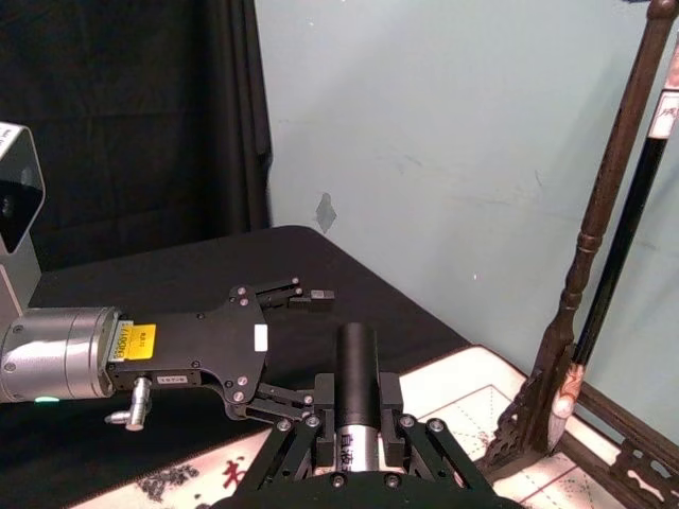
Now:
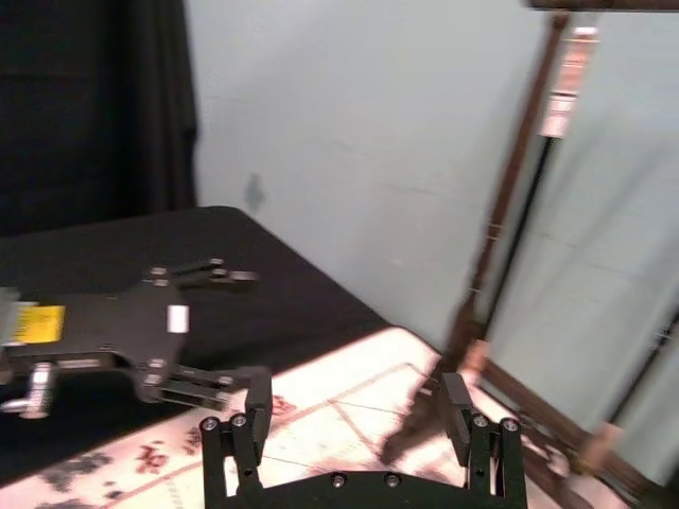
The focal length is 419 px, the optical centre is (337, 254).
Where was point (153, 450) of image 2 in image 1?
[237, 465]
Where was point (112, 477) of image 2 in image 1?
[200, 490]
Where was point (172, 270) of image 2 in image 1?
[255, 290]
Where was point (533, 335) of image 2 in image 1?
[636, 357]
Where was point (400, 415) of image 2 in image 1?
[483, 440]
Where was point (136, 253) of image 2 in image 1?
[216, 273]
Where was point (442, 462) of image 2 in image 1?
[536, 495]
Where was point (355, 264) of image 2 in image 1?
[430, 280]
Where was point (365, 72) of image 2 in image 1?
[435, 86]
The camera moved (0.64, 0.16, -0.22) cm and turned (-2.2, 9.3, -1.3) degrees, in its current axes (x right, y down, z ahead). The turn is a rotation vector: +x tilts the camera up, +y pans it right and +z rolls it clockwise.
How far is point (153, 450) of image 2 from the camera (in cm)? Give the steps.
Match in image 1: (237, 465)
Lens distortion: small
Without the rotation = (237, 465) rotated by (2.2, -9.3, 1.3) degrees = (159, 453)
Shift in x = 159 - 153 = 6 px, too small to triangulate
Depth ~ 32.4 cm
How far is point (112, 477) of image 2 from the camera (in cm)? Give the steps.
Match in image 1: (200, 490)
Lens distortion: small
Without the rotation = (200, 490) rotated by (2.2, -9.3, 1.3) degrees = (118, 481)
Shift in x = 118 - 112 = 6 px, too small to triangulate
Depth ~ 30.1 cm
